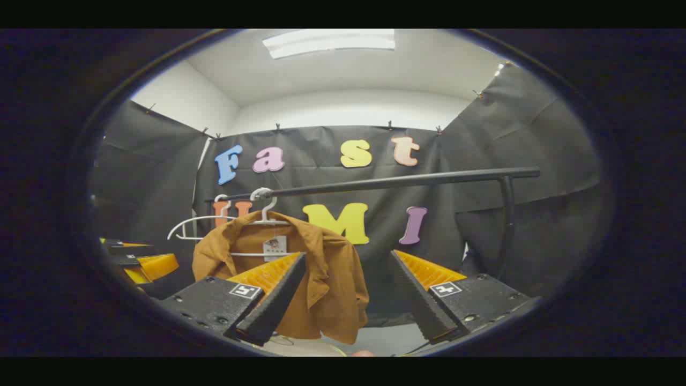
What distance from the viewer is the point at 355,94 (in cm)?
123.4

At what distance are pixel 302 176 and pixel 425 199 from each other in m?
0.78

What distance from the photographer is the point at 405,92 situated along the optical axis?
124.6 cm

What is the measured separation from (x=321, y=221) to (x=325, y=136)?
60.9 centimetres

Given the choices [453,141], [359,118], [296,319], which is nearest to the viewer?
[296,319]

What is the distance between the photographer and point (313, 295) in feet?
1.03

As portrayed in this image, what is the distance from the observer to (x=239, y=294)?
0.197 feet

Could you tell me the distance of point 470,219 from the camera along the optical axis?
742mm

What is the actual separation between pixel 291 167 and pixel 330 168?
0.24 meters

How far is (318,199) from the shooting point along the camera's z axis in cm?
95.8

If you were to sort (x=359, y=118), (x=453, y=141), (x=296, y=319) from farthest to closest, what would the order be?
(x=359, y=118), (x=453, y=141), (x=296, y=319)

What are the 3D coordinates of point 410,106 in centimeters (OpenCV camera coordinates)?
(68.9, -115.5, 121.8)

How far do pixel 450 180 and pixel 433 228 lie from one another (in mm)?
888

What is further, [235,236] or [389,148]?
[389,148]

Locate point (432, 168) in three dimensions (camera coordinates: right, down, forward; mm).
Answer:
(608, -290, 958)

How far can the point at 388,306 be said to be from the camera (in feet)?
3.10

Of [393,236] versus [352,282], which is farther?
[393,236]

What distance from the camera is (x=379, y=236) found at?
93.9cm

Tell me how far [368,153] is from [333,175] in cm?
27.4

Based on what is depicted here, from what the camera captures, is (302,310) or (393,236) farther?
(393,236)

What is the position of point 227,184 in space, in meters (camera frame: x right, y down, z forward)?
(-0.812, -0.173, 0.897)

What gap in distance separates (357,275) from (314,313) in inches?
6.53

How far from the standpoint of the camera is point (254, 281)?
3.36 inches
